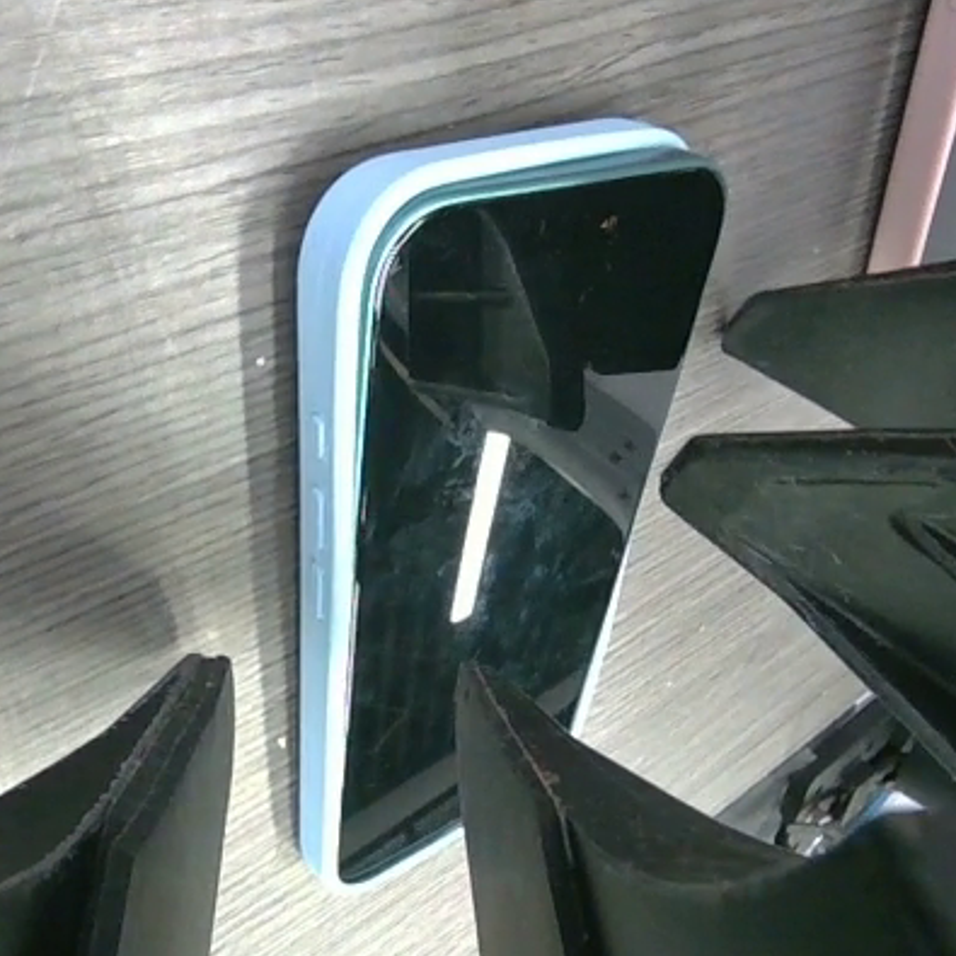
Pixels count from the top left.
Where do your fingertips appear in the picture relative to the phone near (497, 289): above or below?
Below.

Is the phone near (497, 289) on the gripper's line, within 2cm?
No.

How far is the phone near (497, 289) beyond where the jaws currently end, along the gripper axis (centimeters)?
3.4

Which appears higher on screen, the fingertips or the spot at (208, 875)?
The fingertips.

